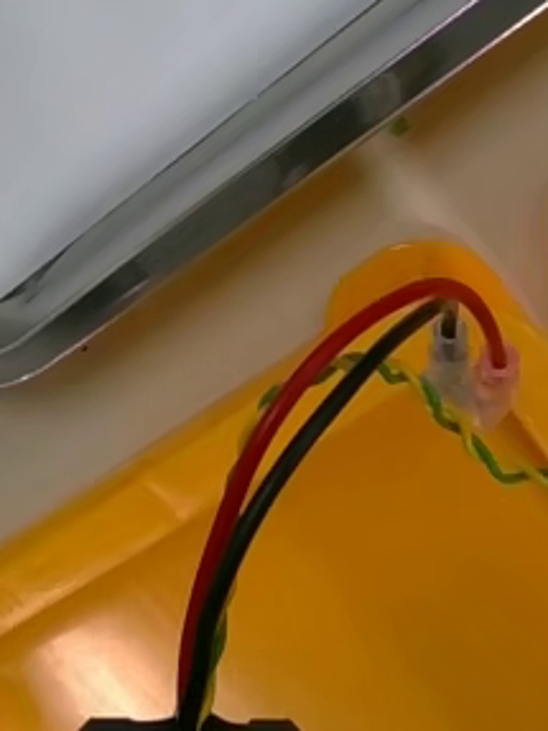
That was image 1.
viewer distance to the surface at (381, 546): 31.6 centimeters
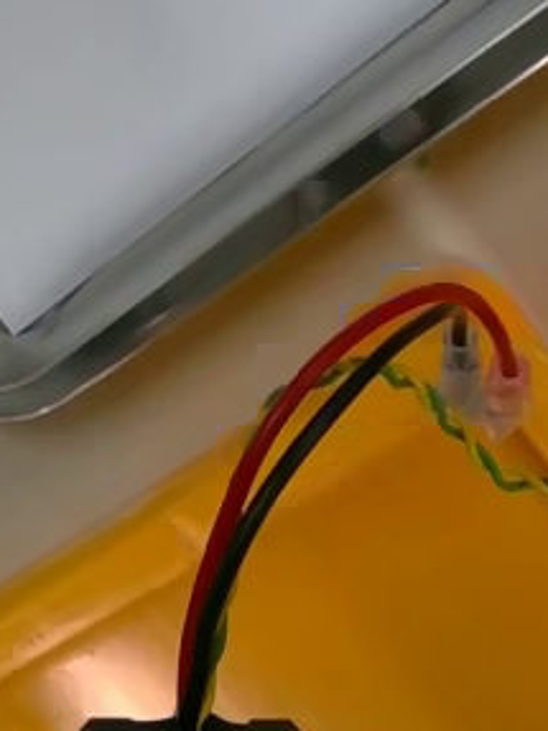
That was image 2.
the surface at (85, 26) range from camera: 25.2 centimeters
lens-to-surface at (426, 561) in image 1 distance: 31.8 centimeters
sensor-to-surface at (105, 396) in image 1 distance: 30.2 centimeters
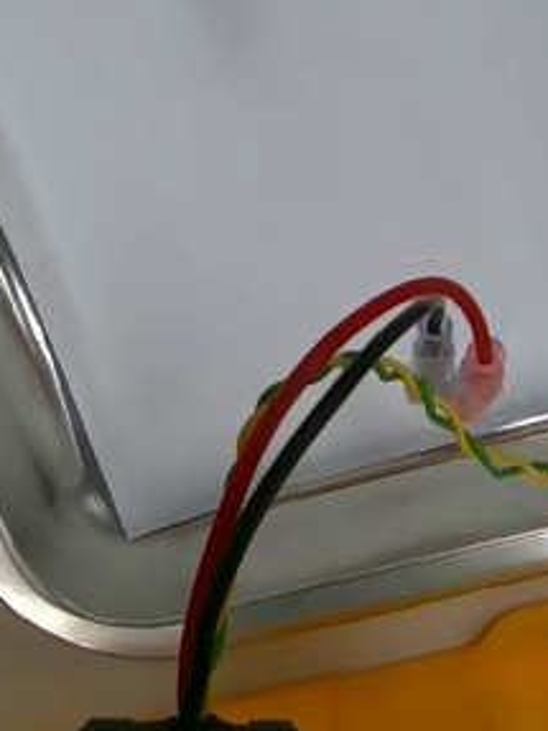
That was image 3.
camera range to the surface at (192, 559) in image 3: 23.7 centimeters
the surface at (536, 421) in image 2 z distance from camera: 22.4 centimeters
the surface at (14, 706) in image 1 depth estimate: 35.2 centimeters
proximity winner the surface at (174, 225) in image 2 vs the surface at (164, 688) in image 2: the surface at (174, 225) in image 2
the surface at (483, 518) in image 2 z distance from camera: 30.6 centimeters
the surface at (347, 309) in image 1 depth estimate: 28.3 centimeters
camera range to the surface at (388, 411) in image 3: 23.3 centimeters
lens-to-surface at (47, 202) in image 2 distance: 27.1 centimeters
